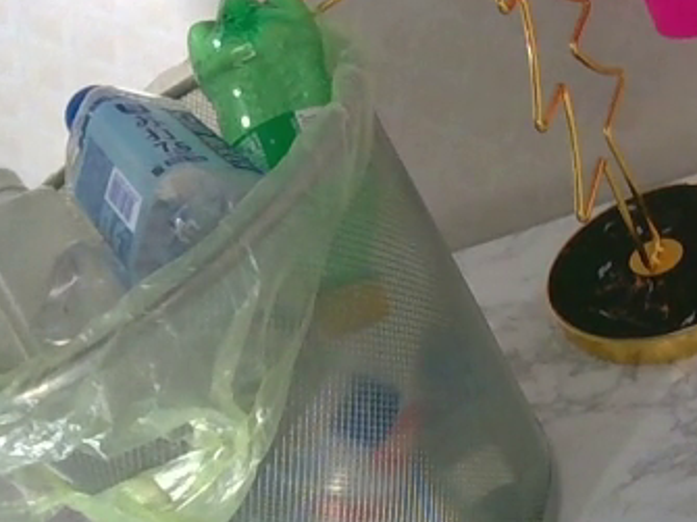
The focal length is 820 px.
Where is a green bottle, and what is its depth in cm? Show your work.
Position in the image: (259, 55)
Edges: (216, 114), (313, 17)
Size in pixels = √((313 - 216)² + (114 - 17)²) = 137 px
Actual size ≈ 6.3 cm
Distance = focal length × actual size / size in pixels = 820 × 6.3 / 137 = 37.7 cm
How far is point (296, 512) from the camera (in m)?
0.358
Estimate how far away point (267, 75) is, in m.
0.359
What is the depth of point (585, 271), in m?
0.578
